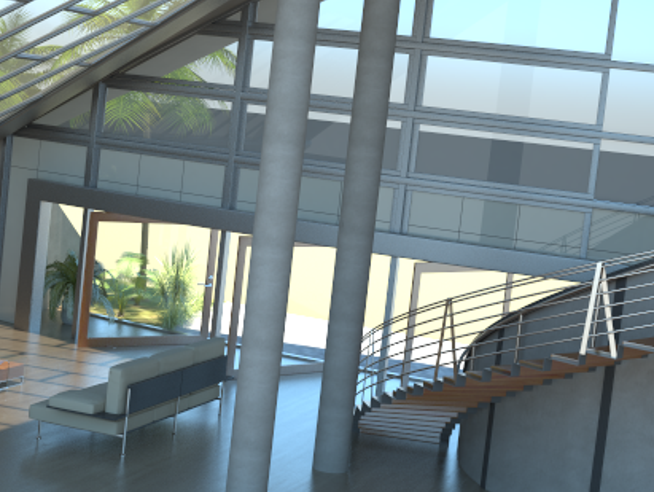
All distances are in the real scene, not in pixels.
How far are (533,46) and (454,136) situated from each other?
154 cm

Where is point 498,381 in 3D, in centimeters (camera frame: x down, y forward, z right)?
(129, 1346, 164)

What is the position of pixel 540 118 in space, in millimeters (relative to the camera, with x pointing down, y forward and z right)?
(-1632, 18049, 2734)

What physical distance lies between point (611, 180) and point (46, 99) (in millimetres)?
8066

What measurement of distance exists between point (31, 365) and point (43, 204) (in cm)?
316

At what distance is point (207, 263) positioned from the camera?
21640 millimetres

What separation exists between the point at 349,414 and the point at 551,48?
586cm

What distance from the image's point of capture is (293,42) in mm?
12345

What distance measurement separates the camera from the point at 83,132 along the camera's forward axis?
68.4 feet

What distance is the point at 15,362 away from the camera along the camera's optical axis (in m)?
17.3

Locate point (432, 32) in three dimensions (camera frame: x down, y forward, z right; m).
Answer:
(-2.79, 18.43, 1.38)

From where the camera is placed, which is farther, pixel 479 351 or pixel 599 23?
pixel 599 23

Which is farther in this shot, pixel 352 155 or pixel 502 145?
pixel 502 145

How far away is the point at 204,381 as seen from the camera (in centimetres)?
1646

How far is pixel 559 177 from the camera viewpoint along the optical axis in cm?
1803

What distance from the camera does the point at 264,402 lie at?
12677mm

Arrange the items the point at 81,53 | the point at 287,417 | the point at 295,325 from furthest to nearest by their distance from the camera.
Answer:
the point at 295,325 > the point at 81,53 > the point at 287,417

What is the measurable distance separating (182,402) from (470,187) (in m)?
4.85

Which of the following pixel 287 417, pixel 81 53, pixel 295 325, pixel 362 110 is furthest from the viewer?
pixel 295 325

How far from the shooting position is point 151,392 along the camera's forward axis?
1519 centimetres

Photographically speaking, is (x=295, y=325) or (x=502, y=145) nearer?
(x=502, y=145)

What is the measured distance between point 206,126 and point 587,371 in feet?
27.0

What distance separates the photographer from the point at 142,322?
2103 cm
